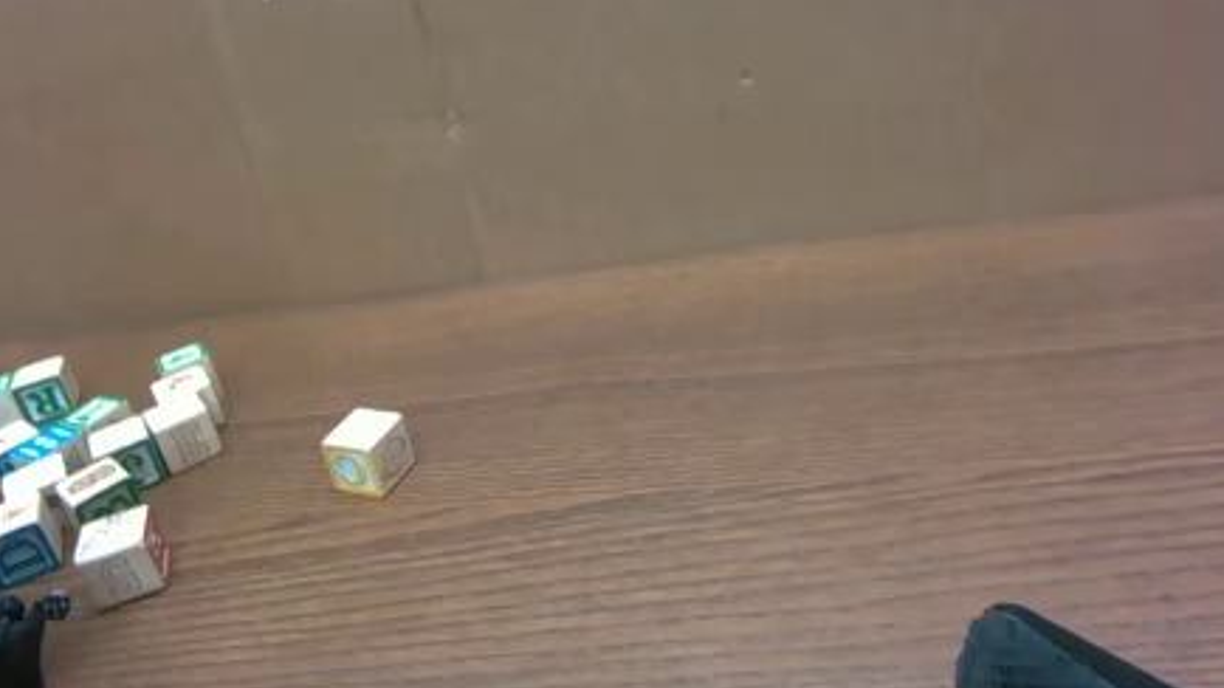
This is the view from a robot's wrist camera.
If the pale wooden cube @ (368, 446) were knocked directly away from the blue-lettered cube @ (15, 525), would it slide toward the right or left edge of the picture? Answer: right
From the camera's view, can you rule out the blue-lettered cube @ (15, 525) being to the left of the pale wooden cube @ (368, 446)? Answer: no
